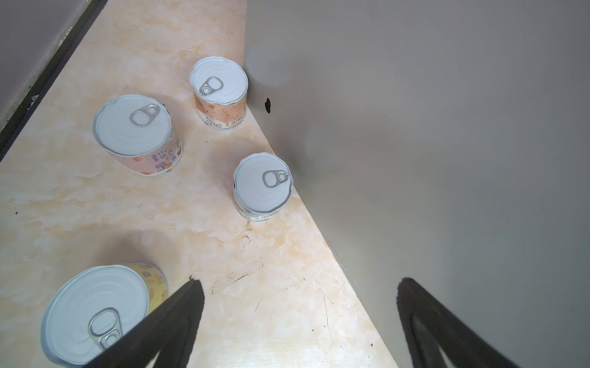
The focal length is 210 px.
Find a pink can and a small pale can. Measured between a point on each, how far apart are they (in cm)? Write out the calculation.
Pink can: at (134, 127), depth: about 23.2 cm
Small pale can: at (262, 181), depth: about 25.6 cm
Offset in the image plane: about 15.2 cm
Depth offset = 25.6 - 23.2 = 2.4 cm
Total distance = sqrt(offset in the image plane^2 + depth offset^2) = sqrt(15.2^2 + 2.4^2) = 15.4 cm
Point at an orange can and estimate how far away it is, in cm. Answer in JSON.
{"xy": [220, 86], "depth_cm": 28.0}
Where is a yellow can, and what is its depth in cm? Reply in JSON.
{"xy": [95, 315], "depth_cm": 17.8}
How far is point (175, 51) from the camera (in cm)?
34.3
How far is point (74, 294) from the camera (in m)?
0.18
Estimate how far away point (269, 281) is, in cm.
27.8
